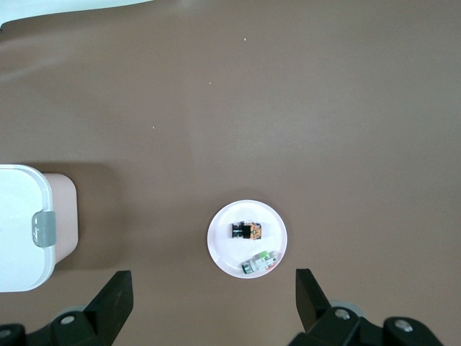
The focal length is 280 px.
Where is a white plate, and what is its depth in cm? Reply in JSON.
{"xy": [227, 251], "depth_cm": 66.2}
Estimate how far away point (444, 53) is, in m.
0.638
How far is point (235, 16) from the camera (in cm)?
64.1
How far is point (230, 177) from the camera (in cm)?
65.6
